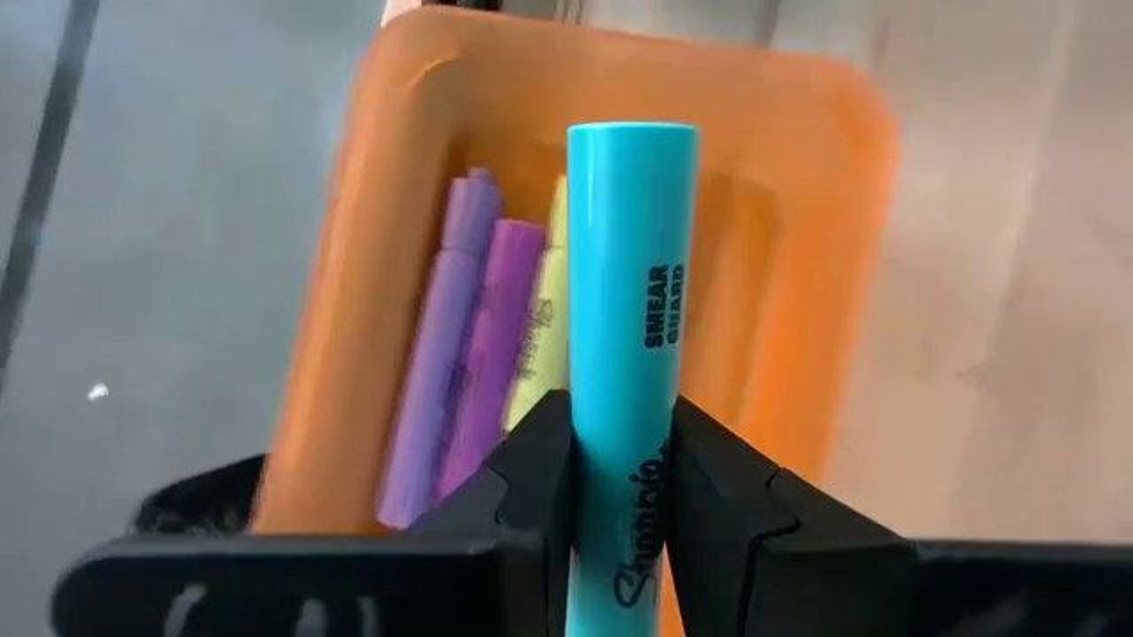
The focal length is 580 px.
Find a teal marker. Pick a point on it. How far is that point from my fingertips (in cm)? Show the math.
Where the fingertips would meet: pixel (623, 424), depth ≈ 11.0 cm
Teal marker: pixel (631, 158), depth ≈ 7.1 cm
Forward = object depth - fingertip depth = 7.1 - 11.0 = -3.9 cm
Right of the fingertips ≈ -0.3 cm
Down from the fingertips ≈ -4.0 cm
Total distance = √(forward² + right² + down²) = √((-3.9)² + (-0.3)² + (-4.0)²) = 5.6 cm
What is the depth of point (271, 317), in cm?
113.7
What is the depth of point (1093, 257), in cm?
17.0
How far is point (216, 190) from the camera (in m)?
1.172
